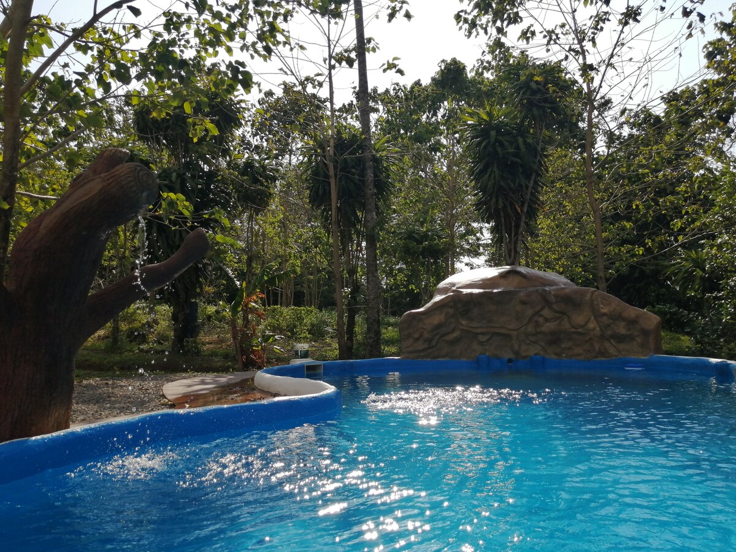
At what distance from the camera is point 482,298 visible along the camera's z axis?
43.2 ft

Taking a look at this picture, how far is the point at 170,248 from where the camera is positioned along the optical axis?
45.4 ft

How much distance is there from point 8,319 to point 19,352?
30cm

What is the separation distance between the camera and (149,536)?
3830 mm

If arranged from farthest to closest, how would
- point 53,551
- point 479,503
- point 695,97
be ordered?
point 695,97 → point 479,503 → point 53,551

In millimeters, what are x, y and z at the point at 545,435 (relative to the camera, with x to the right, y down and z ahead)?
(2032, 1828, 6594)

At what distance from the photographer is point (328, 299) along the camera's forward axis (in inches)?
1407

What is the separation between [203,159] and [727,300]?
1295 centimetres

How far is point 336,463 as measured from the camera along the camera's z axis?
5.57 m

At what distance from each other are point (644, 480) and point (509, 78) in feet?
61.5

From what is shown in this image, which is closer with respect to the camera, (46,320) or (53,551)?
(53,551)

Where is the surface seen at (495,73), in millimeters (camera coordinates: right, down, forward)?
(4431, -7036, 20062)

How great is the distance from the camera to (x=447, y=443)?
629 centimetres

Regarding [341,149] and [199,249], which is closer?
[199,249]

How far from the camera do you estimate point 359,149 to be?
54.0 feet

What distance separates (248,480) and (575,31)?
1442 cm

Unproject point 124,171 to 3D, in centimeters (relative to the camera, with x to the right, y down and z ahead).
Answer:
(-208, -89, 492)

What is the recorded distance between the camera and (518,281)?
44.4 ft

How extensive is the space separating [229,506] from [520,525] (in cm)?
215

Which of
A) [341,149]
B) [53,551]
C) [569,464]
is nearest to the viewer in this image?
[53,551]

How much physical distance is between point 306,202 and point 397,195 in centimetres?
561

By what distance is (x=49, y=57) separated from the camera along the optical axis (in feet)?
17.3

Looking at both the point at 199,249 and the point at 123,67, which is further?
the point at 199,249
